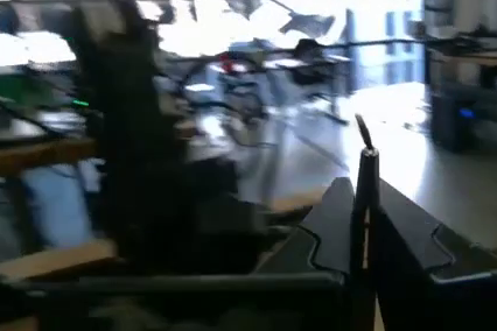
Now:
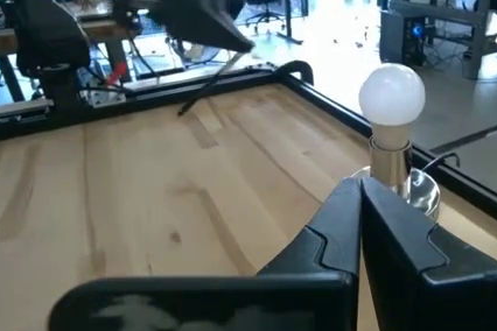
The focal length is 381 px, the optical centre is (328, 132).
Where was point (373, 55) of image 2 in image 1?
[424, 137]
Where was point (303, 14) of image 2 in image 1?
[349, 93]
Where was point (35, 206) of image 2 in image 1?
out of view
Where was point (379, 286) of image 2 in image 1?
on the gripper
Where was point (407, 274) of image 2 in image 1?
on the gripper
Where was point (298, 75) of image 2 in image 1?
hidden
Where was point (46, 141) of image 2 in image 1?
hidden
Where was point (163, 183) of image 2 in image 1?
out of view
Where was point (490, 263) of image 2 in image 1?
on the gripper
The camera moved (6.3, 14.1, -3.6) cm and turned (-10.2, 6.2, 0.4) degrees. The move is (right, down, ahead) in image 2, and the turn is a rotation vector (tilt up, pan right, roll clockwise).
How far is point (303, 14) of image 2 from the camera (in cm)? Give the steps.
Match in image 1: (349, 93)
Lens distortion: small
Corrected for the turn = (349, 93) rotated by (10.2, -6.2, -0.4) degrees = (307, 22)
Parallax in y = 22 - 14 = 8 px, too small to triangulate
Depth by eye ≈ 483.1 cm
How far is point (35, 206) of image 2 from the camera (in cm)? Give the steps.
Match in image 1: out of view, so can't triangulate
Depth by eye ≈ 41.2 cm
